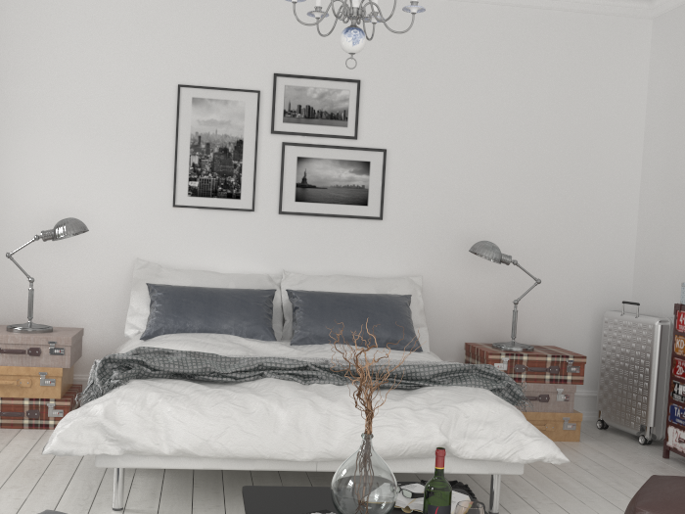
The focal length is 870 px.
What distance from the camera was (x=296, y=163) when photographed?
5.92m

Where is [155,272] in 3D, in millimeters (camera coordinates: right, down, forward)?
(-1216, 102, 5603)

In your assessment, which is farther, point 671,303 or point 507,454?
point 671,303

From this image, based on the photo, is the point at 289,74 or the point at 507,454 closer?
the point at 507,454

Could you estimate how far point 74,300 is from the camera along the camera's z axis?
5715 millimetres

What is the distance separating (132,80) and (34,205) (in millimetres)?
1040

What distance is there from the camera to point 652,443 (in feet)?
18.4

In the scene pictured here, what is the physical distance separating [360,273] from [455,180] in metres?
0.93

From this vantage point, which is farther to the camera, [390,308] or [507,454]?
[390,308]

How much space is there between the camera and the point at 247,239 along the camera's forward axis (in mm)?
5885

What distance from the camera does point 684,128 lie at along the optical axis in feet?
19.0

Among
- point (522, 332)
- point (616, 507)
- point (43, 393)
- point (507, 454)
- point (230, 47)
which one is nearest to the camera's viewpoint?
point (507, 454)

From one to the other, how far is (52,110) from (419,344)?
282cm

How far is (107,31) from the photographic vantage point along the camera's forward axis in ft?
18.7

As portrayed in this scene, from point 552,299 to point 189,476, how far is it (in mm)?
3124

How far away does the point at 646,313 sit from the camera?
6.12m

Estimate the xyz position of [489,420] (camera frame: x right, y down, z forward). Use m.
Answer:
(0.65, 0.72, 3.81)

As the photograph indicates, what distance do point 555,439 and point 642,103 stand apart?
2.51 metres

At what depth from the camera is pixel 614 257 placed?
6.31 m

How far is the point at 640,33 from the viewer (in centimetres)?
629

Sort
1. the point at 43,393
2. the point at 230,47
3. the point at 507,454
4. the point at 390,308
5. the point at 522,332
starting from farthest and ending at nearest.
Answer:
the point at 522,332 > the point at 230,47 > the point at 390,308 > the point at 43,393 > the point at 507,454

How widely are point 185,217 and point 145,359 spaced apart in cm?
205

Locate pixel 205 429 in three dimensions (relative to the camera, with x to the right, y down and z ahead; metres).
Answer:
(-0.57, 0.71, 3.54)
